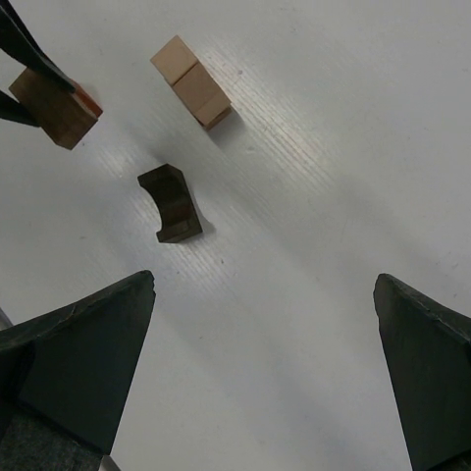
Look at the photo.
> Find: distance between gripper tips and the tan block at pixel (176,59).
9.1 inches
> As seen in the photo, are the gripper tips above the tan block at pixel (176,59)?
no
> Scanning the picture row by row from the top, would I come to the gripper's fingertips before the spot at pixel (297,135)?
no
